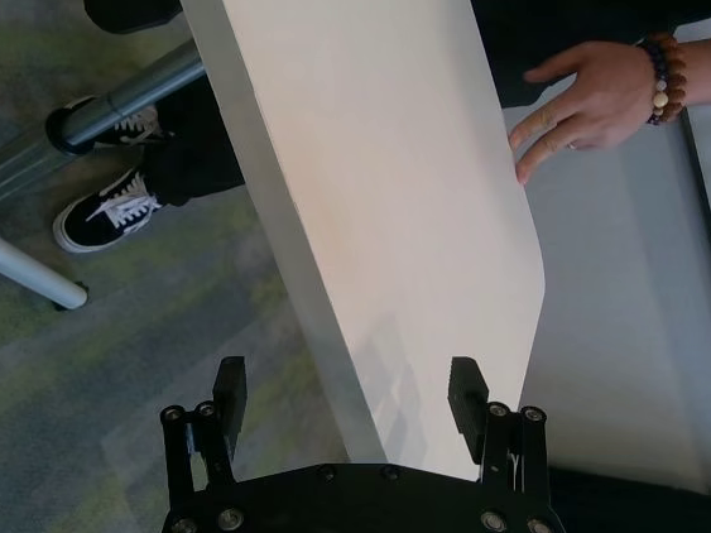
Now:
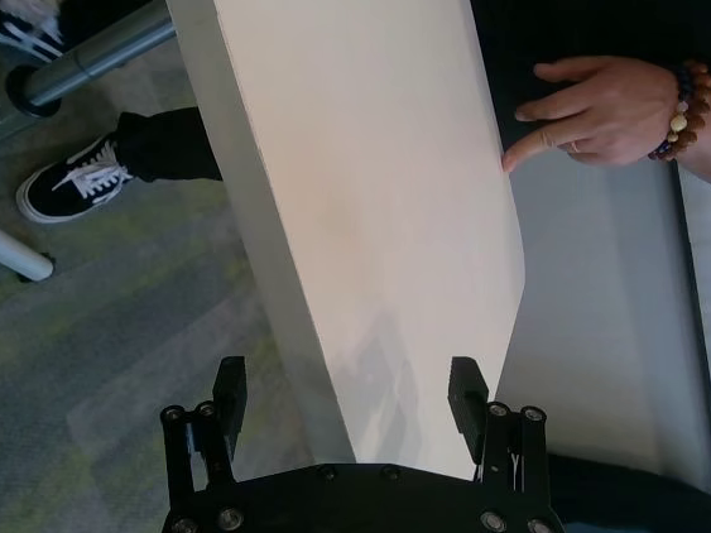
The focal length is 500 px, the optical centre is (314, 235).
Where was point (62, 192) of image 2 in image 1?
[95, 222]
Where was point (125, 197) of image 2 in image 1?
[154, 226]
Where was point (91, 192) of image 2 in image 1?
[122, 222]
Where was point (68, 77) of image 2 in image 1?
[102, 118]
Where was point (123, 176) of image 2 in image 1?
[152, 205]
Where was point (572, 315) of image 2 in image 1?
[603, 329]
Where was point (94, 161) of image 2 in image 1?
[125, 192]
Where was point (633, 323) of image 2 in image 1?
[667, 336]
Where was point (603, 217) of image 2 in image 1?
[628, 229]
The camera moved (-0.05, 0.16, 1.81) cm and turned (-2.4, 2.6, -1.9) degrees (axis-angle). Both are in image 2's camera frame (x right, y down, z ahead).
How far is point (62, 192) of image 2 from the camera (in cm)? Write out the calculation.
Same point in image 1: (95, 222)
Lens distortion: small
Corrected for the turn = (95, 222) rotated by (2.4, -2.6, 1.9) degrees = (68, 193)
Parallax in x = 68 - 62 = 6 px, too small to triangulate
Depth by eye ≈ 87.3 cm
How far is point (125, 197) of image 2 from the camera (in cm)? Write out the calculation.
Same point in image 1: (154, 226)
Lens distortion: small
Corrected for the turn = (154, 226) rotated by (2.4, -2.6, 1.9) degrees = (129, 199)
Parallax in x = 129 - 125 = 4 px, too small to triangulate
Depth by eye ≈ 104.9 cm
